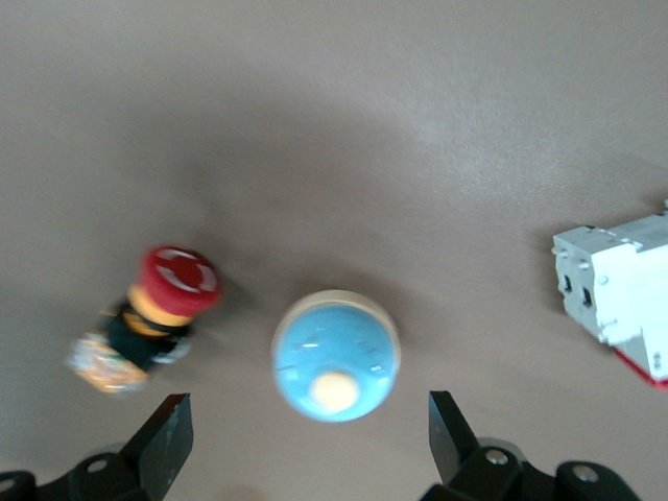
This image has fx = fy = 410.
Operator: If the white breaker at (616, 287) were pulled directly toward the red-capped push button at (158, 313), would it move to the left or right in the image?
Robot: left
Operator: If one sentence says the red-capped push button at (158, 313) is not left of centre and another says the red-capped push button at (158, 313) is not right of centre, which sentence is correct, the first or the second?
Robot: the second
